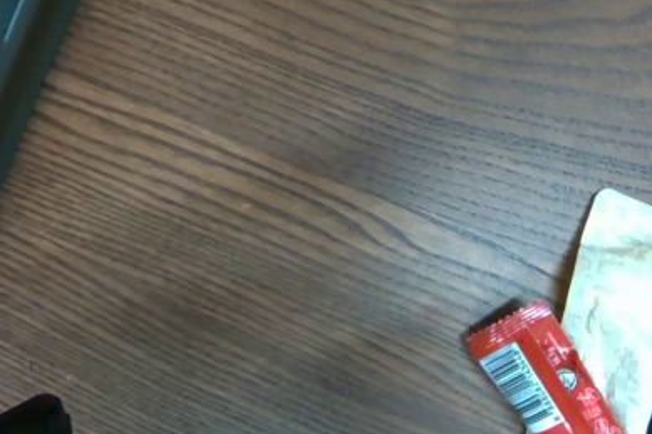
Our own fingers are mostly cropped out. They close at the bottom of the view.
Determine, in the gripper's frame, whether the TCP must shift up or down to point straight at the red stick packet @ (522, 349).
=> down
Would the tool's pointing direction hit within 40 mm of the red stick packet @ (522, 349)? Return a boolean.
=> false
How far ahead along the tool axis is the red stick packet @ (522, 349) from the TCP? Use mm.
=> 95
